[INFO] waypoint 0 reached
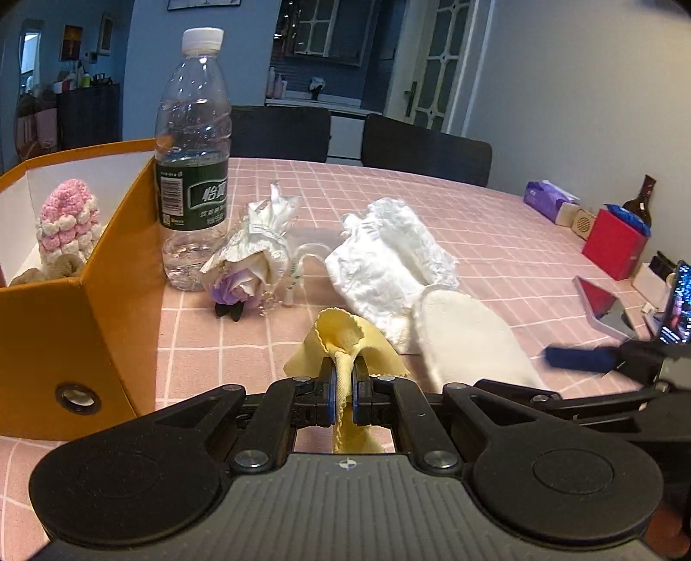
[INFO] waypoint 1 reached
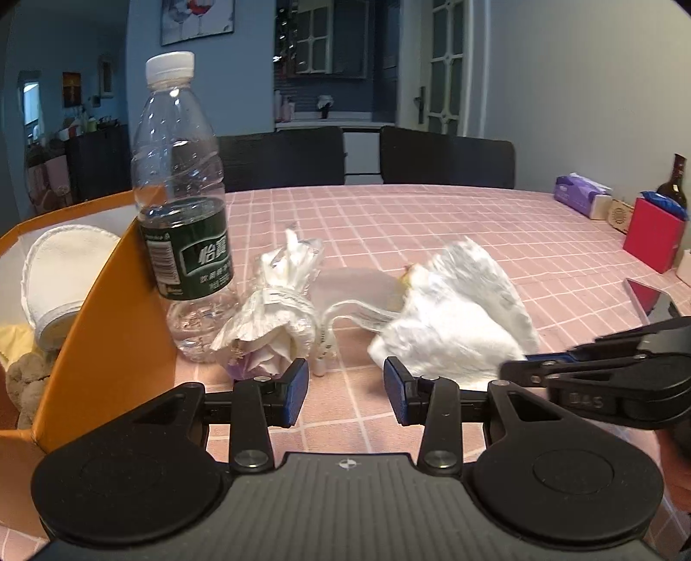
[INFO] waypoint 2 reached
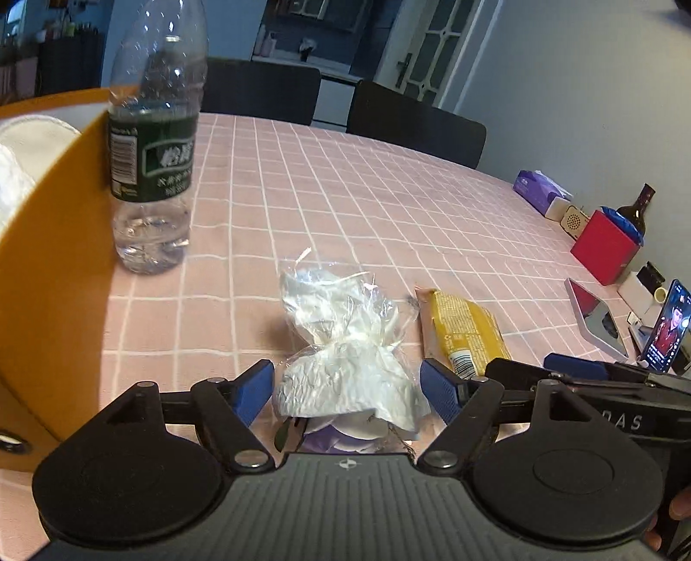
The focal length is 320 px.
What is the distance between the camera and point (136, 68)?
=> 11.4 centimeters.
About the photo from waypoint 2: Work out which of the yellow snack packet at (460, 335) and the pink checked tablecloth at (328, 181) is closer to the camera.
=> The yellow snack packet.
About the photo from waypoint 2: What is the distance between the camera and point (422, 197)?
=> 49.3 centimeters.
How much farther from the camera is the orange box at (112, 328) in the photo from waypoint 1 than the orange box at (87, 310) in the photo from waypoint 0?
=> 3.2 centimeters.
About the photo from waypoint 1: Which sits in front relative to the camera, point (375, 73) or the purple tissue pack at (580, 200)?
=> The purple tissue pack at (580, 200).
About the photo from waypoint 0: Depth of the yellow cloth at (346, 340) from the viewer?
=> 15.0 centimeters.
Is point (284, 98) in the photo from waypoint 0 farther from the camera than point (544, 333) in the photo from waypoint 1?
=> Yes.
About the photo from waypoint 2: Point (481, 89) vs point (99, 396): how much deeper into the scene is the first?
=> 87.9 centimeters.
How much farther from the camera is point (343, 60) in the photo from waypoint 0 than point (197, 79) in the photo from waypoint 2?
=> 188.2 centimeters.
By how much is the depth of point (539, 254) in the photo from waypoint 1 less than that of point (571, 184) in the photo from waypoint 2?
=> 29.8 centimeters.
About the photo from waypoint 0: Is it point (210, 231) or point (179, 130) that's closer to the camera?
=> Point (179, 130).
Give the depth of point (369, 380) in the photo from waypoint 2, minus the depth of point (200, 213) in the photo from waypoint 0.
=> -10.1 centimeters.
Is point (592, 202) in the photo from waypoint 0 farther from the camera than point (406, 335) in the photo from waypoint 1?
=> Yes.
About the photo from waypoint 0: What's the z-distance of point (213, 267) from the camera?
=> 22.4 centimeters.
